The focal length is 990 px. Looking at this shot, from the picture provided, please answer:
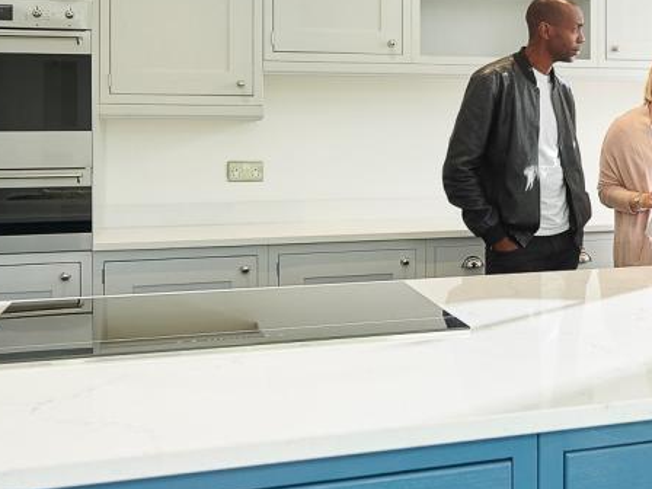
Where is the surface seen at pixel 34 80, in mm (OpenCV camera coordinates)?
(-925, -543, 3459)

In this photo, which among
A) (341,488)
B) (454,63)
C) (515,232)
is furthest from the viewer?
(454,63)

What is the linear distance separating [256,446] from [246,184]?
316 centimetres

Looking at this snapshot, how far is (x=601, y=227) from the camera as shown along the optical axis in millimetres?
3707

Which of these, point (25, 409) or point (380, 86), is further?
point (380, 86)

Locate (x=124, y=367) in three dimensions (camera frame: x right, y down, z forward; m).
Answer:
(-0.25, 0.15, 1.37)

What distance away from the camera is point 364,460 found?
1078mm

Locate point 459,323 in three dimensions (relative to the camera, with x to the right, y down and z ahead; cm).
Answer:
(21, 12, 155)

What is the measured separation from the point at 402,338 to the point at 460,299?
35 centimetres

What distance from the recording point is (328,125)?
13.8ft

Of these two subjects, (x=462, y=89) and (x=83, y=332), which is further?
(x=462, y=89)

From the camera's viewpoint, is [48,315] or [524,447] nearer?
[524,447]

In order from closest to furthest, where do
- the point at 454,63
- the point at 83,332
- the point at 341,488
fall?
the point at 341,488 < the point at 83,332 < the point at 454,63

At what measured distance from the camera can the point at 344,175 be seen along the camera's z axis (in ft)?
13.8

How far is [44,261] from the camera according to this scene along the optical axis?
11.6 ft

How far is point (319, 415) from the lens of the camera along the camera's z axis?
1.12 meters

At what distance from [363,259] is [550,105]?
0.99m

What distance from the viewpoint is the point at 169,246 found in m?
3.56

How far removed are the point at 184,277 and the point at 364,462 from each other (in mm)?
2587

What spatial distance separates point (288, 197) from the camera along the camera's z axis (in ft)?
13.7

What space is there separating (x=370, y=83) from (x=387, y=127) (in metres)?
0.20

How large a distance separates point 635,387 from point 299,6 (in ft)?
9.40

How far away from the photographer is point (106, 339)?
152 cm
